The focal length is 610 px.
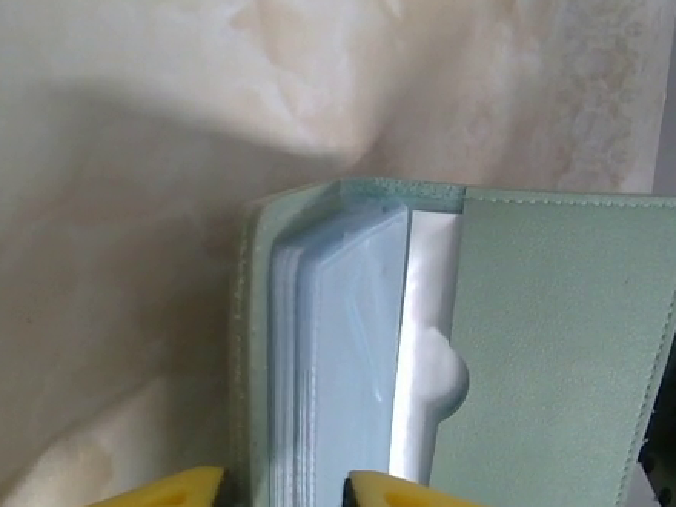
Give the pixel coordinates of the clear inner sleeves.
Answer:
(332,364)

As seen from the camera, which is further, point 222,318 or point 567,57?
point 567,57

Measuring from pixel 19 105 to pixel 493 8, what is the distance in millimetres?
175

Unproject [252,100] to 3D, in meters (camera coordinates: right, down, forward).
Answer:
(-0.017, -0.030, 0.120)

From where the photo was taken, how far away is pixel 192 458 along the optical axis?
0.12 m

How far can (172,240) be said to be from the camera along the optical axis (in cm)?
10.7

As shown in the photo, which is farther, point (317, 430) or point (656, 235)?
point (656, 235)

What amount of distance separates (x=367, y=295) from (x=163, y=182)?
4.4cm

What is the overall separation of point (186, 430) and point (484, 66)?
0.520 ft

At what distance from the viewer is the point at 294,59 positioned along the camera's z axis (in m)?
0.13

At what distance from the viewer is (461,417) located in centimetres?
16.0

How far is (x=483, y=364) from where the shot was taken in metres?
0.16

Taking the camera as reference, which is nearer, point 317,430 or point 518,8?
point 317,430

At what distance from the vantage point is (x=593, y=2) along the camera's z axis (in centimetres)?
31.3

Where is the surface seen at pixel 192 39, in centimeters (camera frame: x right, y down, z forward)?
(-2.5, -3.7, 10.5)

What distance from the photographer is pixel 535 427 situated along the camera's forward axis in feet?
0.54

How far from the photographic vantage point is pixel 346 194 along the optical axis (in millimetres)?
139

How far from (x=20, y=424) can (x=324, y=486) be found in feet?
0.17
